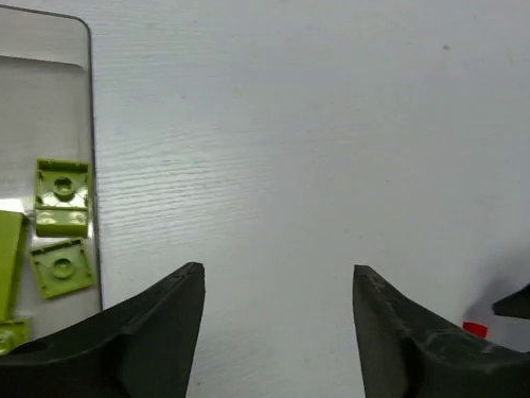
Is the small lime green brick at (x=63, y=180) on the gripper's right or left side?
1) right
2) left
Answer: 2
What is the projected distance from the fingertips to the small lime green brick at (x=63, y=180) along the approach direction?
1) 673 mm
2) 111 mm
3) 369 mm
4) 203 mm
Answer: 2
